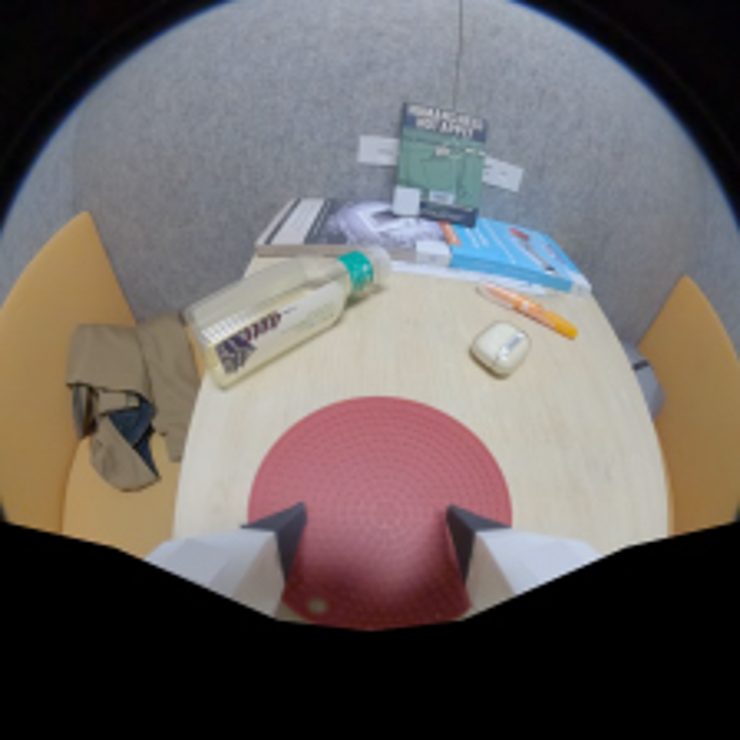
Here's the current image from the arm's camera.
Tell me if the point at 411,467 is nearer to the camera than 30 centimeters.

Yes.

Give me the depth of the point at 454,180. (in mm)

363 millimeters or so.

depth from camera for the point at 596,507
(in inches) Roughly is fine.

I'd estimate 6 inches.

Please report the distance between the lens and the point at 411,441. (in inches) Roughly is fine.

It's 8 inches away.

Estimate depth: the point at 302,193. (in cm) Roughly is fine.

Maybe 43 centimeters.

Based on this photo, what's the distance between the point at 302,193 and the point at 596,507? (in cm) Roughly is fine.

approx 60 centimeters

